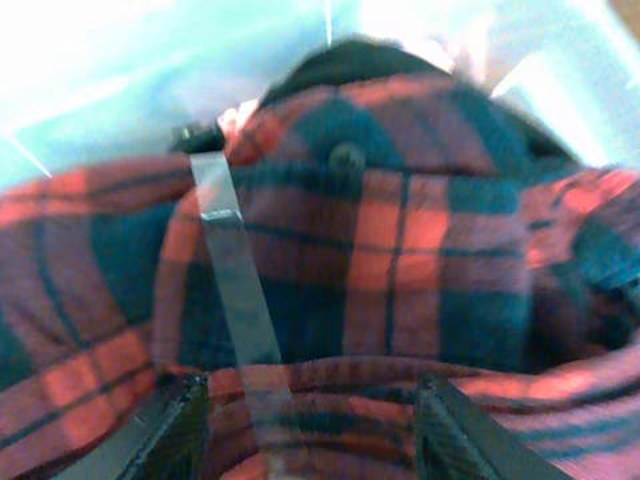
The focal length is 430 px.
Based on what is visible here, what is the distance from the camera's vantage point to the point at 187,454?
8.5 centimetres

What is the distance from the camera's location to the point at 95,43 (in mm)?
279

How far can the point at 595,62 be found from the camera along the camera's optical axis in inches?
13.81

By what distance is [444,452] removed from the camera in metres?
0.069

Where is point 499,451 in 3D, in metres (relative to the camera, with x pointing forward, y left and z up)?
(0.063, -0.026, -0.030)

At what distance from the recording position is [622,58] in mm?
352

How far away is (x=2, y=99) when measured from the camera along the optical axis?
283mm

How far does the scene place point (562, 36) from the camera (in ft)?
1.165

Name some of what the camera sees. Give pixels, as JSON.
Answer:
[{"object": "shirt", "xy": [379, 240]}]

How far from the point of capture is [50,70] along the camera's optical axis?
0.927ft
